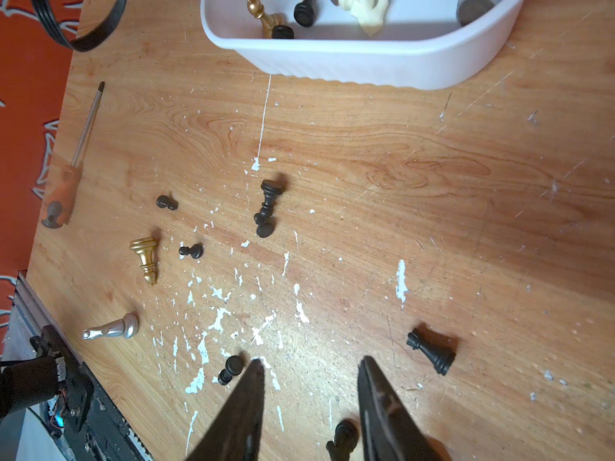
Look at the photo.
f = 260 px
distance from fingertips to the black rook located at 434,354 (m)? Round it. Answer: 0.11 m
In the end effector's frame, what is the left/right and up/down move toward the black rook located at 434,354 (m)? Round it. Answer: right by 0.08 m, down by 0.06 m
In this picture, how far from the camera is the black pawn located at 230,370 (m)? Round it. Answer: 0.24 m
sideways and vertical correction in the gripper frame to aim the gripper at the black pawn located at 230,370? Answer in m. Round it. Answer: left by 0.08 m, down by 0.13 m
